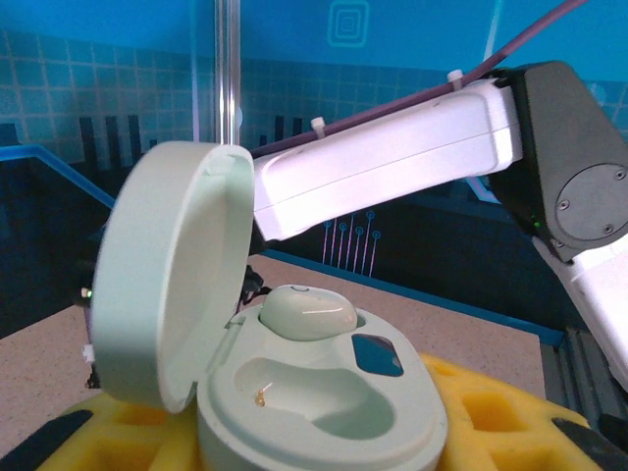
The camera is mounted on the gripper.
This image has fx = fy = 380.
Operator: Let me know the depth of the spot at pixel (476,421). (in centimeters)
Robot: Approximately 7 centimeters.
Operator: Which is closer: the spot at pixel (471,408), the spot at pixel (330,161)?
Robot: The spot at pixel (471,408).
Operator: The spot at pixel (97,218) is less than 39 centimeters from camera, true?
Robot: Nope.
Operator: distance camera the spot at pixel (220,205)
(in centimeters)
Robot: Approximately 8 centimeters.
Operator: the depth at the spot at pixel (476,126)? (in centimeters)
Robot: Approximately 24 centimeters.
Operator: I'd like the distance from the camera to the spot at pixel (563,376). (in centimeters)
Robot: Approximately 56 centimeters.
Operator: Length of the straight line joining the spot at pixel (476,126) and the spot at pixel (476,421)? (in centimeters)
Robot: Approximately 21 centimeters.
